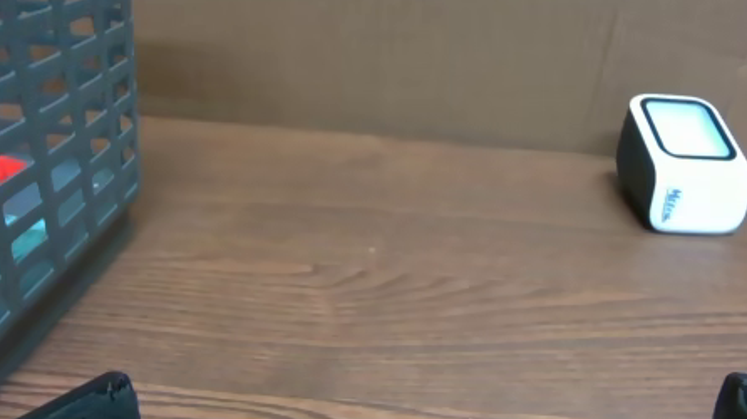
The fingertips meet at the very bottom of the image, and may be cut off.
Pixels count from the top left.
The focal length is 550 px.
To grab the basket at [30, 161], do I steer left or right?
Left
Estimate how far from the lens the basket at [30, 161] is. Roughly is fine.
Roughly 277 millimeters
